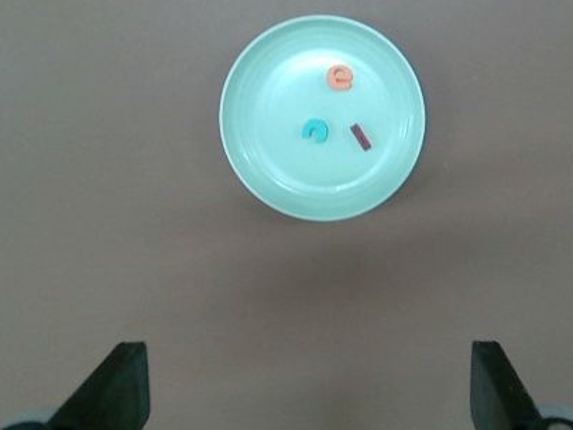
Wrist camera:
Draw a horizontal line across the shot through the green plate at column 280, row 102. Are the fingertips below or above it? below
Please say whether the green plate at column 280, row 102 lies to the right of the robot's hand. no
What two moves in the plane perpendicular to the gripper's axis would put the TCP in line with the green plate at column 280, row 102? left by 55 millimetres, then up by 73 millimetres
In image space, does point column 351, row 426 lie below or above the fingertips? below
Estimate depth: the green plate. 541 millimetres
